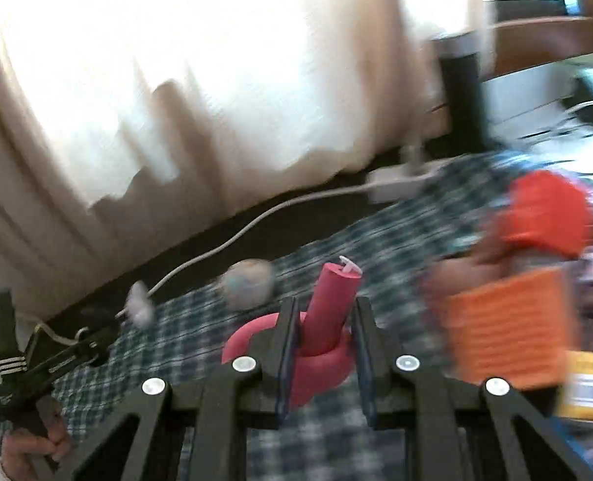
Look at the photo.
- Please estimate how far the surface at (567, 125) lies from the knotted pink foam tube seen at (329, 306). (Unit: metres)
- 0.634 m
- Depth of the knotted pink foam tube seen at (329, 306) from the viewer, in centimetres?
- 11.3 cm
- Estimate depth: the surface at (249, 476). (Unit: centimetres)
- 18.6 cm
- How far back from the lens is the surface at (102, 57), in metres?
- 0.297 m
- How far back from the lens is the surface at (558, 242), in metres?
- 0.143 m
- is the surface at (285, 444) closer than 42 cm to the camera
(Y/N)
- Y
